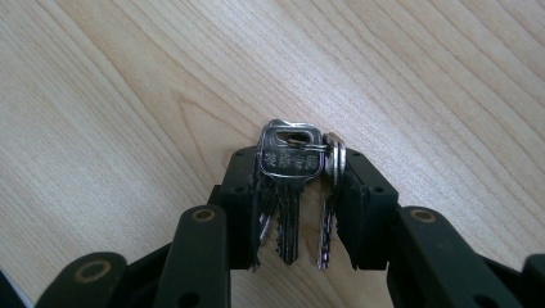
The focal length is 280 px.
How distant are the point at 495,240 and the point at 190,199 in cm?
12.2

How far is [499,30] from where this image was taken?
11.2 cm

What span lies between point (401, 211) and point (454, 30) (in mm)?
88

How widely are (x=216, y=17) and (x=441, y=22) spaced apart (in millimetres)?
92

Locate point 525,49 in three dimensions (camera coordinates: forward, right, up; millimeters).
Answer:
(112, 102, 42)

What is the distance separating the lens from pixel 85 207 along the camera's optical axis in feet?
0.37

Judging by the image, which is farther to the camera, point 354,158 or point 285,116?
point 285,116

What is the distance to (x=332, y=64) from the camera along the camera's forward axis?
0.371ft

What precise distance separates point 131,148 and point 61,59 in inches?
1.88

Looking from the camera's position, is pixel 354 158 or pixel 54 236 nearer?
pixel 354 158

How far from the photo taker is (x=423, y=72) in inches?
4.42

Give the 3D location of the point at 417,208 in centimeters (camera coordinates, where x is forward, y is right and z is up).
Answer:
(7.1, 3.7, -1.4)

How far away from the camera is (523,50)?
0.11 meters

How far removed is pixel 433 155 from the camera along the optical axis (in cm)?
11.1

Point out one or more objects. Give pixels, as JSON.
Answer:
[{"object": "ring", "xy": [314, 146]}]

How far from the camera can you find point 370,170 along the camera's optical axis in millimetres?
81

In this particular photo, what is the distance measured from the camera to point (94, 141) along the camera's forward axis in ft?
0.37
